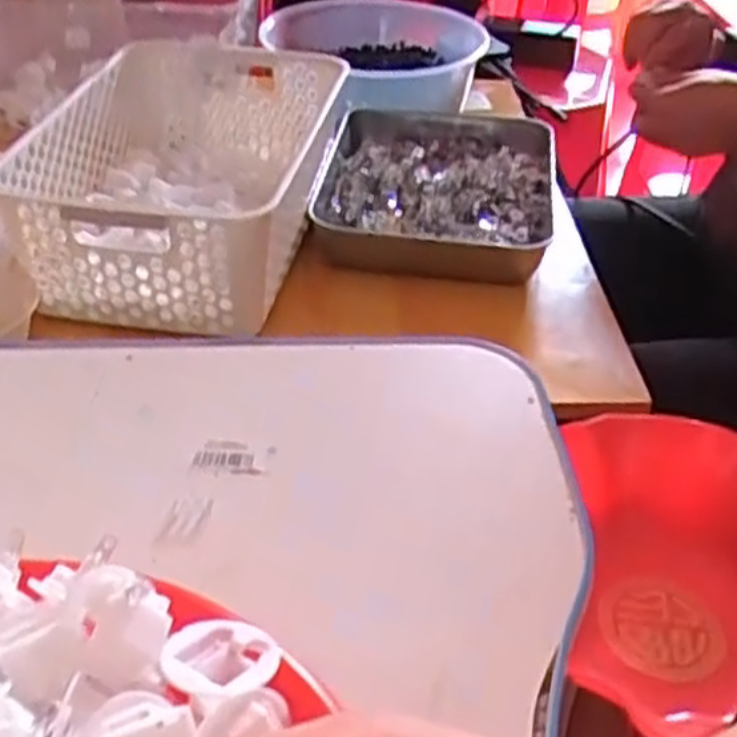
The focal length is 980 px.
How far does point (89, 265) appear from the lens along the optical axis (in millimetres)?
692

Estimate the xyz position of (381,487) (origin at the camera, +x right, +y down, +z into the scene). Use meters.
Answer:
(0.005, 0.050, 0.418)

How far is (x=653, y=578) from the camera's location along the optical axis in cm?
60.9

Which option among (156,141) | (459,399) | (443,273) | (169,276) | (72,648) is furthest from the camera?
(156,141)

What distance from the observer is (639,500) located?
2.021 ft

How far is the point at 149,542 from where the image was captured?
1.225ft

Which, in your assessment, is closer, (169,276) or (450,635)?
(450,635)

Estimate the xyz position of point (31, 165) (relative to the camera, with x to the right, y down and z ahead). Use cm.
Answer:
(-25.3, -15.2, 73.4)

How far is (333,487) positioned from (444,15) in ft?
2.771

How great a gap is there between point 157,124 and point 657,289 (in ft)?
1.709

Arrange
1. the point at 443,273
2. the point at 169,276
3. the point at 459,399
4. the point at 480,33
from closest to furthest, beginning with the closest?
the point at 459,399, the point at 169,276, the point at 443,273, the point at 480,33

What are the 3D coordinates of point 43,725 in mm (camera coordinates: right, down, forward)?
(-81, 89, 250)

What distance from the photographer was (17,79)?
43.65 inches

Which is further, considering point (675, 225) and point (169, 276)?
point (675, 225)

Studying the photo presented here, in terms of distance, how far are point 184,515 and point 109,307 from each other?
37.3cm

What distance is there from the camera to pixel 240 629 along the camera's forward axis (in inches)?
11.58

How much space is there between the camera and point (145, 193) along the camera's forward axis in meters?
0.821

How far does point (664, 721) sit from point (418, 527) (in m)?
0.223

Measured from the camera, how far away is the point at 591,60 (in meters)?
1.474

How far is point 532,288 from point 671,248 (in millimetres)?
277

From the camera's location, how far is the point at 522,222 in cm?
87.0

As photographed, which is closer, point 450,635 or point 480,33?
point 450,635

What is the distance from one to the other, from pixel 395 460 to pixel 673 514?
0.263 meters
